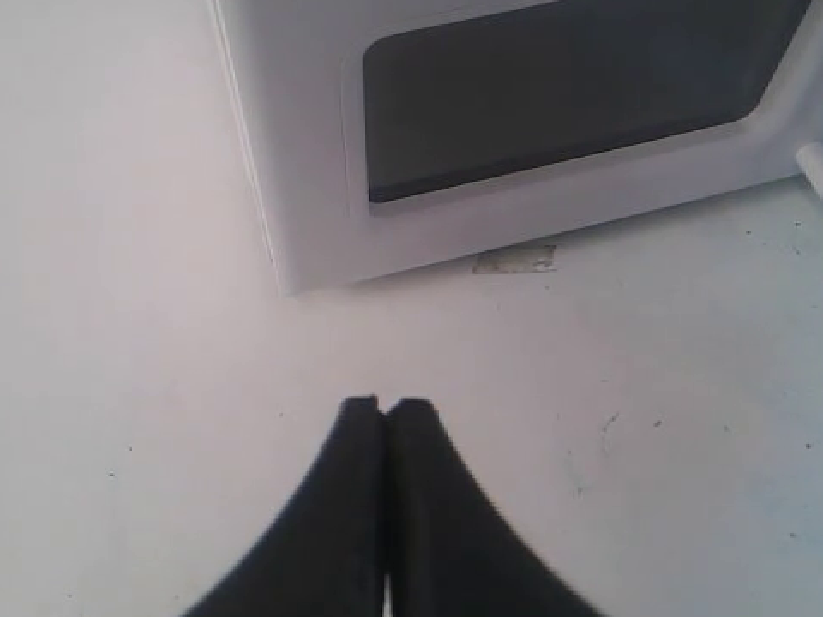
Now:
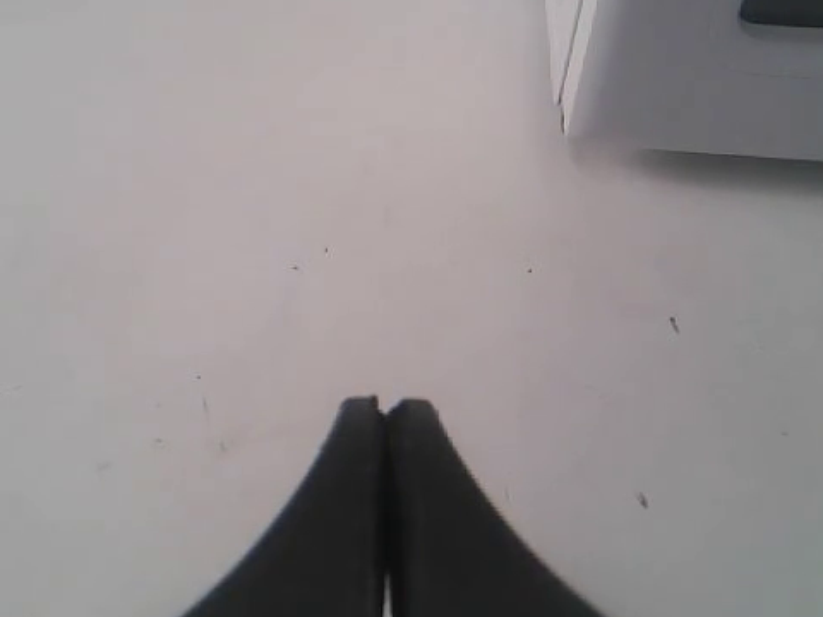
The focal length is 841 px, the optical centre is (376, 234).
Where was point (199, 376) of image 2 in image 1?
[71, 594]
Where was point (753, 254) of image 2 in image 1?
[427, 345]
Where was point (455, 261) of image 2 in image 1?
[227, 424]
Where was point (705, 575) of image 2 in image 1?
out of view
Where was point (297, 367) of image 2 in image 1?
[137, 561]
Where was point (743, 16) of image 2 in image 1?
[371, 199]
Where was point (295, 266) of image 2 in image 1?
[113, 471]
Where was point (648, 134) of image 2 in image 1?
[339, 281]
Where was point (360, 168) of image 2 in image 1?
[139, 357]
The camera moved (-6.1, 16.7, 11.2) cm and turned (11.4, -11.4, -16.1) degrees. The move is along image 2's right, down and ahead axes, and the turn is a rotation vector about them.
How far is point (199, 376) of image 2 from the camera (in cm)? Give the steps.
Match in image 1: (71, 594)
Lens distortion: small
Corrected for the turn = (71, 594) rotated by (-11.4, 11.4, 16.1) degrees = (115, 695)
Parallax in y = 695 − 376 = 319 px
Pixels from centre = 695 − 234 = 461 px
Depth = (focal length × move down − pixels from centre × move ahead) ÷ parallax = (841 × 16.7 − 461 × 11.2) ÷ 319 = (14044.7 − 5163.2) ÷ 319 = 8881.5 ÷ 319 = 27.8 cm
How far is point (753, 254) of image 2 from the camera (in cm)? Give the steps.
Match in image 1: (427, 345)
Lens distortion: small
Corrected for the turn = (427, 345) rotated by (-11.4, 11.4, 16.1) degrees = (544, 562)
Parallax in y = 562 − 254 = 308 px
Pixels from centre = 562 − 234 = 328 px
Depth = (focal length × move down − pixels from centre × move ahead) ÷ parallax = (841 × 16.7 − 328 × 11.2) ÷ 308 = (14044.7 − 3673.6) ÷ 308 = 10371.1 ÷ 308 = 33.7 cm
